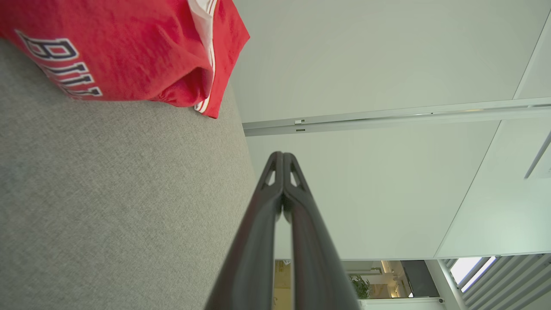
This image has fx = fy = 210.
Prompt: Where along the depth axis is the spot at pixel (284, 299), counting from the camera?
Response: The spot at pixel (284, 299) sits about 132.2 cm away.

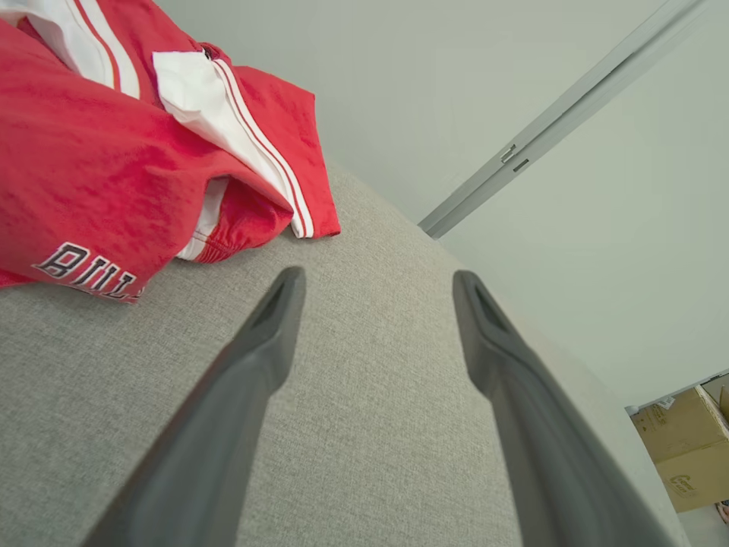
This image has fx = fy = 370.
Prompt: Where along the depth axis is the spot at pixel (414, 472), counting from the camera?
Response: The spot at pixel (414, 472) sits about 22.2 cm away.

